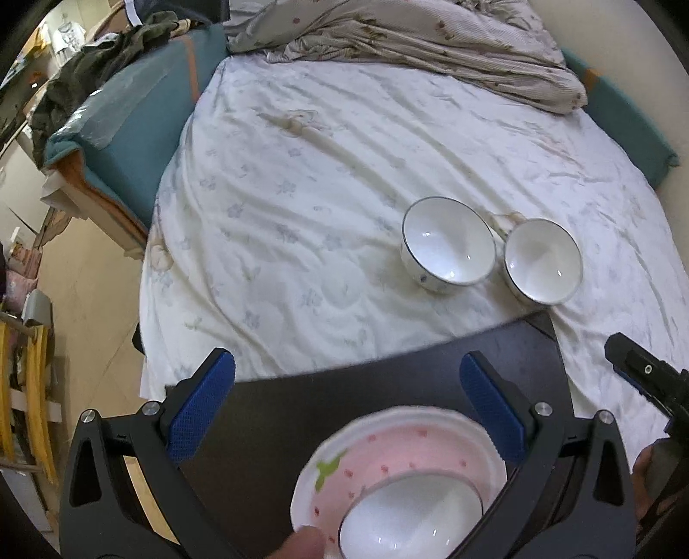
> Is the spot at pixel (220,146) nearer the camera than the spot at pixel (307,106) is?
Yes
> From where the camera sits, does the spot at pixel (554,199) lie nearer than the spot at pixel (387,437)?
No
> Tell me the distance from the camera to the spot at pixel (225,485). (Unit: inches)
It's 7.6 in away.
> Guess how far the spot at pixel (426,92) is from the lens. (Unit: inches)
The camera is 19.6 in from the spot at pixel (426,92).
